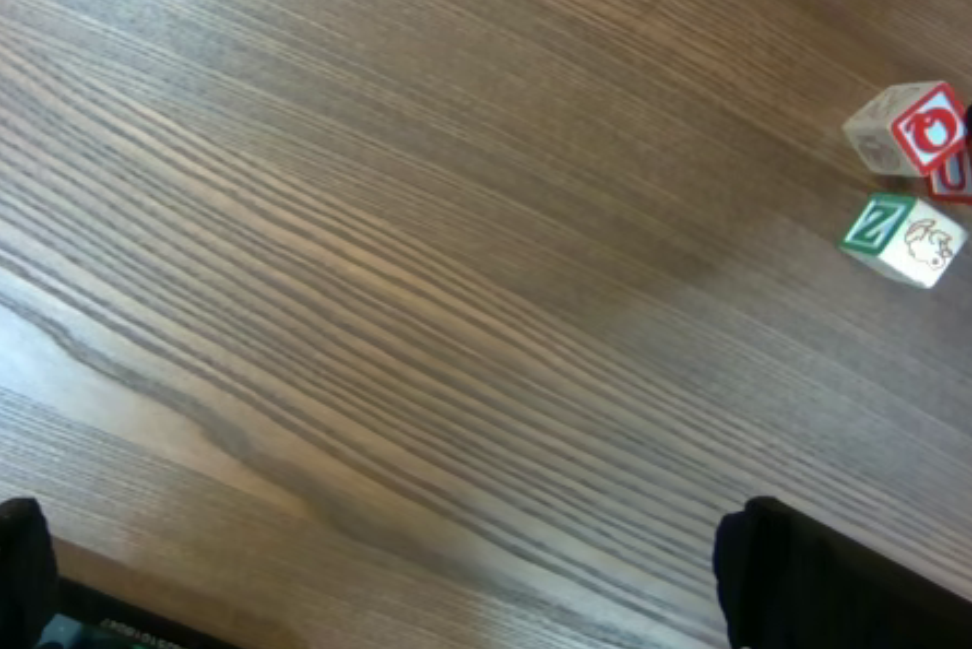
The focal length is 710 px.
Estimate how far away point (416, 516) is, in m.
0.36
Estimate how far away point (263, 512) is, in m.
0.35
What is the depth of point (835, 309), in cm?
34.3
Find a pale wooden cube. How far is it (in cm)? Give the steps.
Location: (903, 241)
Endpoints: (883, 272), (927, 205)
Span in the image = √((927 − 883)² + (272 − 205)²) = 80 px
True span ≈ 3.4 cm
Distance = focal length × true span / span in the image = 710 × 3.4 / 80 = 30.2 cm
